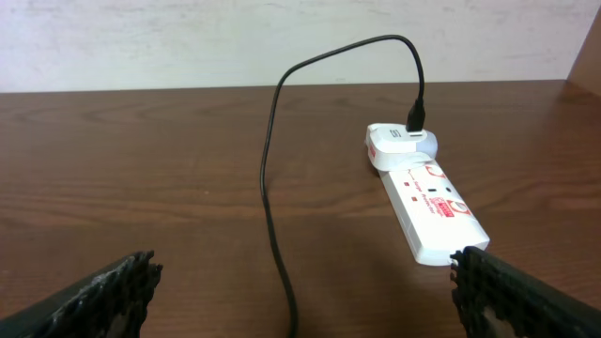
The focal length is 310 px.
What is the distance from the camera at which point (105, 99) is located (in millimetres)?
556

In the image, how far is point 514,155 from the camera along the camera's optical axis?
1.251 ft

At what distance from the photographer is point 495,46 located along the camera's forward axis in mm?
560

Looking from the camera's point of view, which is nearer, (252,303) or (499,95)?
(252,303)

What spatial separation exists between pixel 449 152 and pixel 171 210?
1.120 feet

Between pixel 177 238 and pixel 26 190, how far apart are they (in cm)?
21.9

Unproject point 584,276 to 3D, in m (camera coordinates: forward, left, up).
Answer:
(0.245, -0.232, -0.088)

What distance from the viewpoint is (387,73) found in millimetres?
581

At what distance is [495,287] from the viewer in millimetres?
78

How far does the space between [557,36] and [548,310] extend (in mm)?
705

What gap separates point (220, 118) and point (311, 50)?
0.210 meters

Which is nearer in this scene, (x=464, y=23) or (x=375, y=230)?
(x=375, y=230)

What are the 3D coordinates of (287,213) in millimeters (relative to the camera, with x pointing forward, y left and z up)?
(313, 10, -47)

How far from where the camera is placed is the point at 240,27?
52.1 cm

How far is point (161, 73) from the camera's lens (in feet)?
1.840

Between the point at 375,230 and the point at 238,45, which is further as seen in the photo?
the point at 238,45

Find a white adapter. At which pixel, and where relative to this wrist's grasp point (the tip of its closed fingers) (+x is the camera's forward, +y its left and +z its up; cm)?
[399, 141], offset (21.9, -10.5, 6.2)

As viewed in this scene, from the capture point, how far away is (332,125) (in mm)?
454
